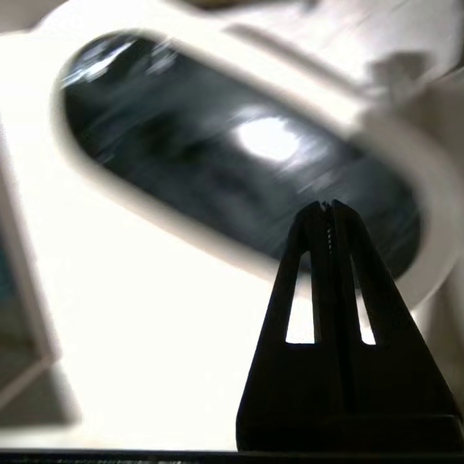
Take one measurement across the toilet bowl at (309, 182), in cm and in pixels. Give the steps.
True size ≈ 32.9 cm
Edges: (46, 47), (455, 258)
Size in the image = √((455 − 46)² + (258 − 47)²) = 460 px
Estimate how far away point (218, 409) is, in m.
0.685
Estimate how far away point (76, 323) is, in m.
0.669
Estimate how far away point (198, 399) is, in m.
0.684
